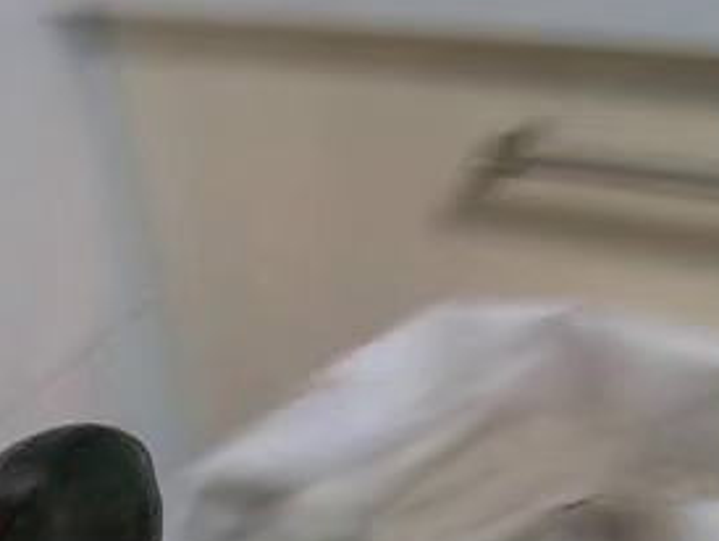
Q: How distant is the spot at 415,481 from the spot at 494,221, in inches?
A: Around 5.4in, point to point.
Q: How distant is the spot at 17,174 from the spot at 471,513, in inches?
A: Around 11.4in, point to point.
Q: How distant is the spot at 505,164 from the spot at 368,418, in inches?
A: Around 5.0in, point to point.
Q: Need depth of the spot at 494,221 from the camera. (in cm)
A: 48.5cm, roughly.
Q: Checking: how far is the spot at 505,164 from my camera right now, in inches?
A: 18.1in or so.
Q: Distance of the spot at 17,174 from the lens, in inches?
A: Depth: 21.1in.
